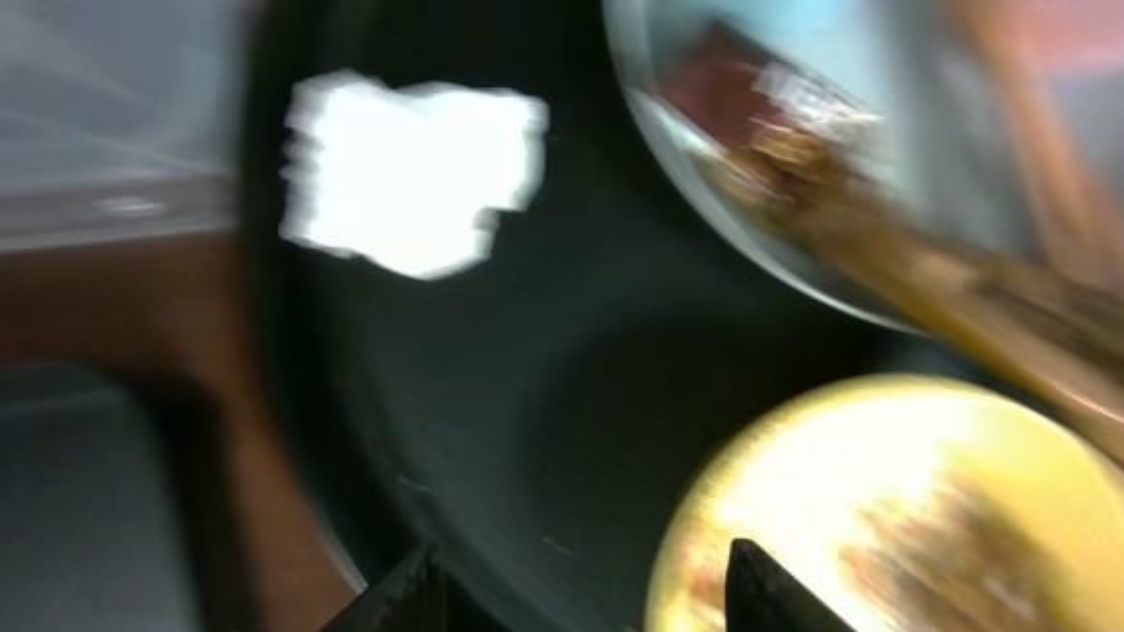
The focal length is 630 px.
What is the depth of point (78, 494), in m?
0.189
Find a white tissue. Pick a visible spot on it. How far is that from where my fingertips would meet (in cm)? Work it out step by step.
Where the fingertips would meet: pixel (584, 574), depth ≈ 9.5 cm
White tissue: pixel (419, 156), depth ≈ 18.6 cm
Ahead = object depth - fingertip depth = 18.6 - 9.5 = 9.1 cm
Right of the fingertips ≈ -5.0 cm
Down from the fingertips ≈ -9.1 cm
Total distance = √(ahead² + right² + down²) = √(9.1² + (-5.0)² + (-9.1)²) = 13.8 cm
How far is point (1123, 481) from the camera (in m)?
0.142
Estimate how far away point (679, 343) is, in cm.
19.0
